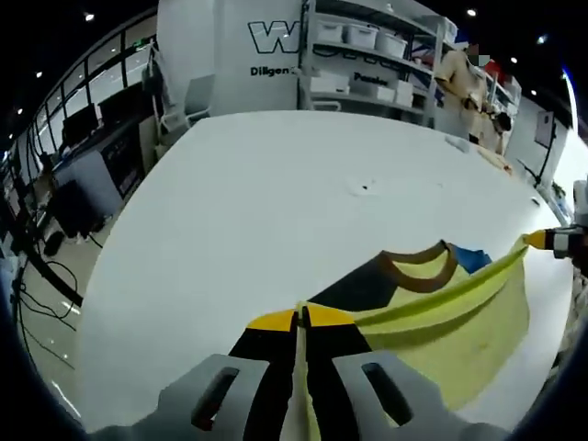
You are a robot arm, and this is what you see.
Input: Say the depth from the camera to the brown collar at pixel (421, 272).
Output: 8.1 in
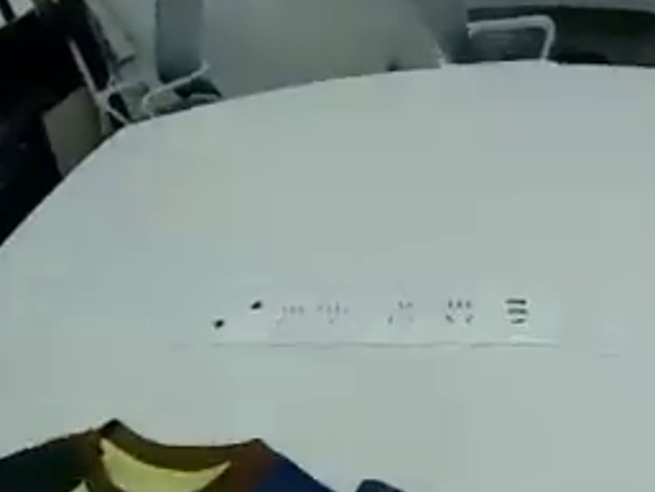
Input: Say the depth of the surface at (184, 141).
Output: 32.4 in
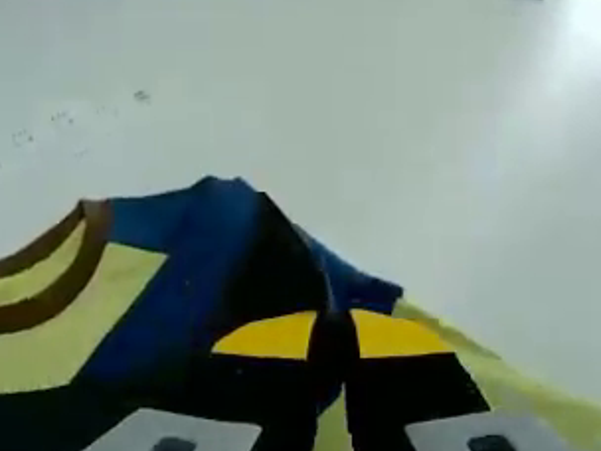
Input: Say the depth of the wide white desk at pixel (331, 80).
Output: 17.1 in
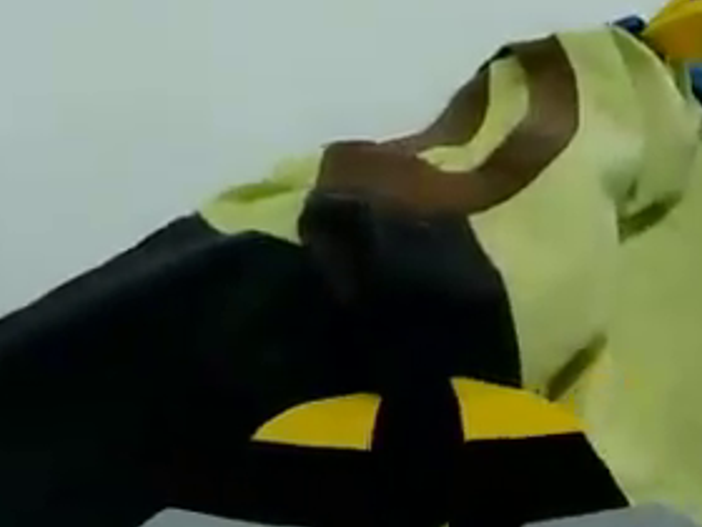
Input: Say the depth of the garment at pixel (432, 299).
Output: 4.9 in
